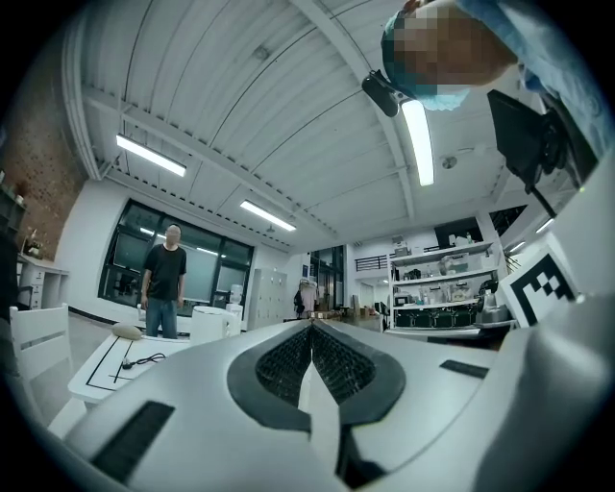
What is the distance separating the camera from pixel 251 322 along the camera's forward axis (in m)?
3.227

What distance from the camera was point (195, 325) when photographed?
0.408 metres

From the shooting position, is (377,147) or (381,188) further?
(381,188)

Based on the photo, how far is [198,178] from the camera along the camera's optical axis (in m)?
2.086

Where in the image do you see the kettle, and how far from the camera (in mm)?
[212,323], 426 mm

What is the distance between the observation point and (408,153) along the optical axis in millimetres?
1479

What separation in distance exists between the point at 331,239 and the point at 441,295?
9.342 ft

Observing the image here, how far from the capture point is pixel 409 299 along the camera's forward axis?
218.9cm

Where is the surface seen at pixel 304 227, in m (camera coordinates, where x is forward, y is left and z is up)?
(3.713, 0.143, 0.536)

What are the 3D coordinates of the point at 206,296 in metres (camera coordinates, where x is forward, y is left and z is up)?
(3.035, 2.552, -1.199)

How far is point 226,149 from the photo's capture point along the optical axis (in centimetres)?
162.1

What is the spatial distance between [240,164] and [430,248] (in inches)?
348.86

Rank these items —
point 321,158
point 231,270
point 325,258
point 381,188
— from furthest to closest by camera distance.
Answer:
point 325,258, point 231,270, point 381,188, point 321,158

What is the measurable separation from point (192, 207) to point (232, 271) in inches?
76.88

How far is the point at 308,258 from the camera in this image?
5.927 metres

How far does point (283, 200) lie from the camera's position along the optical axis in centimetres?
253.9

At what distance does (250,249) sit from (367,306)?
638.1 centimetres

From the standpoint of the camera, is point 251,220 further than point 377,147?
Yes
